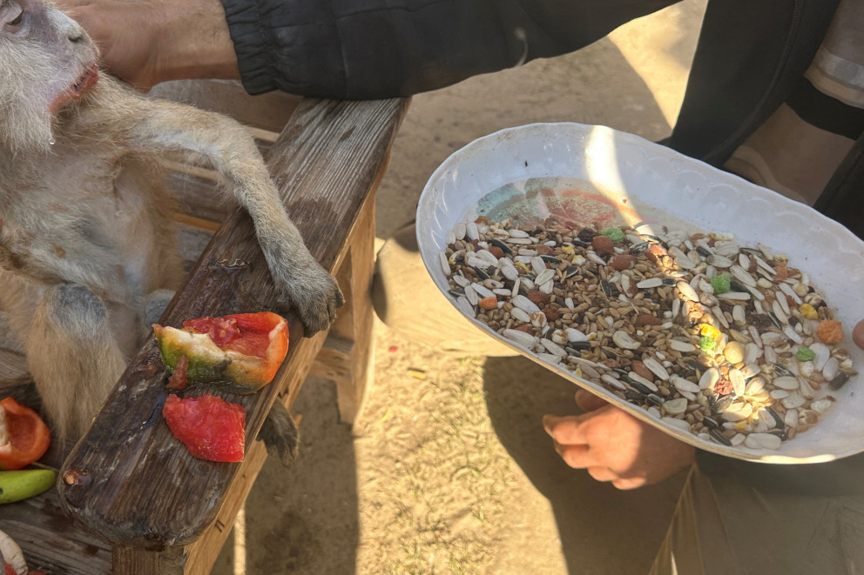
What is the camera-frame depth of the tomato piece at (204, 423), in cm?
44.7
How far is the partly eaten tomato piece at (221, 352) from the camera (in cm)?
47.1
